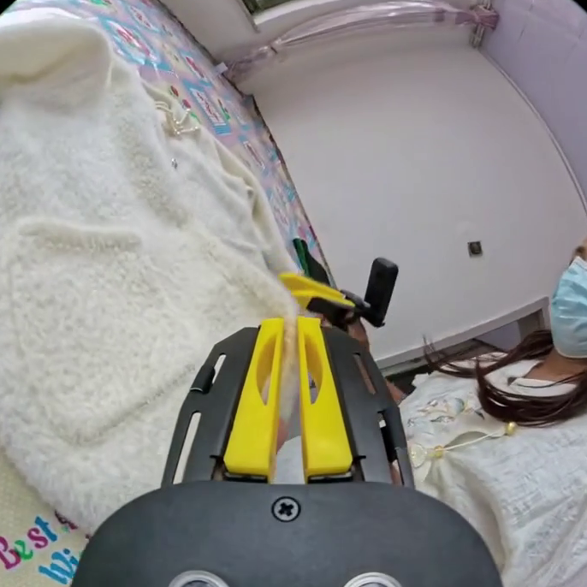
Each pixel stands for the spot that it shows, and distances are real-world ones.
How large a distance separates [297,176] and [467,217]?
1.102m

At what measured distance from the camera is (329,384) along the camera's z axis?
0.272 feet

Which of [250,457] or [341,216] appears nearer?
[250,457]

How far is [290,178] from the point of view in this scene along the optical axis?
5.095 ft

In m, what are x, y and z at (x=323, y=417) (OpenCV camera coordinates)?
(0.010, 0.040, 0.071)

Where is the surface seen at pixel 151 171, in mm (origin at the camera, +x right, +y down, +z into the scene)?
(-172, -155, 251)

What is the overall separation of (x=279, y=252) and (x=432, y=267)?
3.701 ft

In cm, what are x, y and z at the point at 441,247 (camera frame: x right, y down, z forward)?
(88.4, -29.6, 128.8)

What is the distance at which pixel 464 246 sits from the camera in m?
1.247

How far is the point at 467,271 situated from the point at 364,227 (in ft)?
2.284

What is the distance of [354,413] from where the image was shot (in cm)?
7.1

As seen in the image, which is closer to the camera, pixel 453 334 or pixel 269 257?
pixel 269 257

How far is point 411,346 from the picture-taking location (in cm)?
139.7

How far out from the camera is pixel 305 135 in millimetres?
1464

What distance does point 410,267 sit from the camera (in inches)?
53.27

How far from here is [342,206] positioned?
1437mm

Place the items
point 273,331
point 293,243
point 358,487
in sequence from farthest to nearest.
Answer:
point 293,243 → point 273,331 → point 358,487

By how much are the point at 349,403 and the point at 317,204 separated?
5.053ft

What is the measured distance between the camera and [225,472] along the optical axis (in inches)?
2.23

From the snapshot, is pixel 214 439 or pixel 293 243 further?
pixel 293 243

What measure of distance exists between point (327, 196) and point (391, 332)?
937 mm

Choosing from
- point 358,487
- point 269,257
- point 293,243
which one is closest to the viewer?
point 358,487

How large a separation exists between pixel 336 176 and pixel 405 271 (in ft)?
2.368
